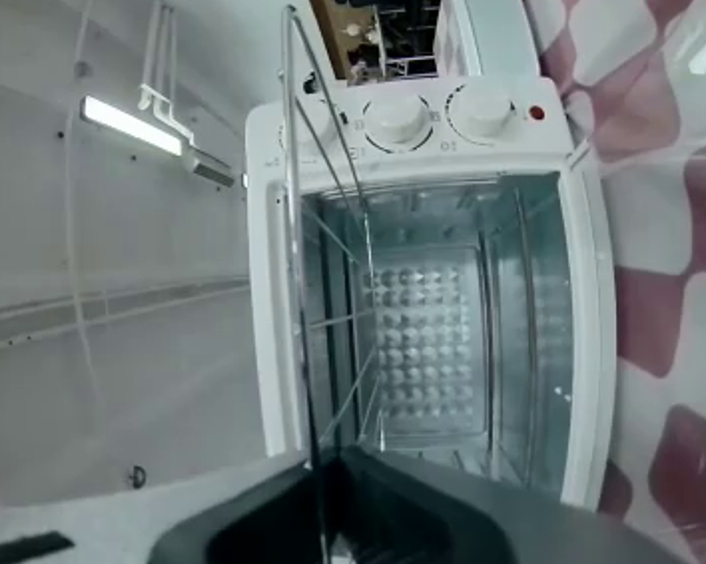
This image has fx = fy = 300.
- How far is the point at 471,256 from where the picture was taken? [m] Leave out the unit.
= 0.428
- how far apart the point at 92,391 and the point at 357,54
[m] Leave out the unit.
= 4.522
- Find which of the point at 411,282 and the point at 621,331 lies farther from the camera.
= point at 411,282
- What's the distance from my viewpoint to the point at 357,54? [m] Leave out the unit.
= 3.245
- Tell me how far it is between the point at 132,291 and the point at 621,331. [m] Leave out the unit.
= 3.236
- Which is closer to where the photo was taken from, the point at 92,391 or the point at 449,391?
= point at 449,391
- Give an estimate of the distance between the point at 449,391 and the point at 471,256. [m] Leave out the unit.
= 0.205
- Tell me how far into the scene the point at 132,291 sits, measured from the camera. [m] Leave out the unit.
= 2.465
